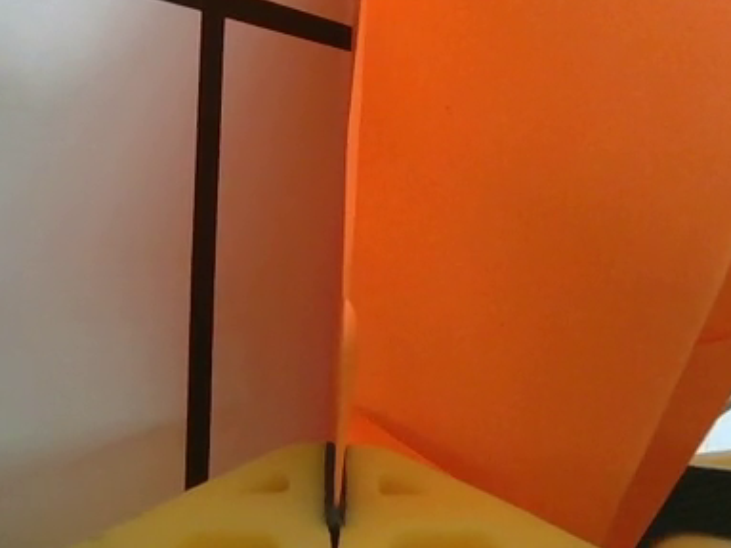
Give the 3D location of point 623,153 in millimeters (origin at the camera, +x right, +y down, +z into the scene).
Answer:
(33, -16, 98)

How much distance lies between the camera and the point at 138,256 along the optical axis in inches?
3.56

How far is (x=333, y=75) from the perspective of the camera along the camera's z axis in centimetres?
11.5

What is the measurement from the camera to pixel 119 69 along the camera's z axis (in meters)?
0.086

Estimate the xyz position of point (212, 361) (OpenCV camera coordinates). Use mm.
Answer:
(-20, 12, 101)

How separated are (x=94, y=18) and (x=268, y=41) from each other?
0.028m

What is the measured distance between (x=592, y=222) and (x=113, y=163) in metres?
0.061

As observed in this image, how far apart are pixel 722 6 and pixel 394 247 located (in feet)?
0.170

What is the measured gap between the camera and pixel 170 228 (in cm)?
9.4

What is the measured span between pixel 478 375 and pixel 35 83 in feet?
0.221

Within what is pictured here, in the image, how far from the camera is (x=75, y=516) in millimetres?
87

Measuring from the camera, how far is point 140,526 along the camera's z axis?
7.3 centimetres

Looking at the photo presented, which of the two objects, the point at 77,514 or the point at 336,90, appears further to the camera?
the point at 336,90

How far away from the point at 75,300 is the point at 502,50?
0.203 feet

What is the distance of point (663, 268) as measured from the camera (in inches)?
3.92

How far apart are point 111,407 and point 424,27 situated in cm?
6.3

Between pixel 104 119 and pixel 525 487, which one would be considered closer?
pixel 104 119

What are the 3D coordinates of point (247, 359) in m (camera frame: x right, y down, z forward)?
(-0.017, 0.012, 0.106)

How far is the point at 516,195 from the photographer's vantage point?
0.330 feet

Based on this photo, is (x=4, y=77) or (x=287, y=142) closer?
(x=4, y=77)

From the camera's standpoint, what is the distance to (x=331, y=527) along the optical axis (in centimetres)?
7.3
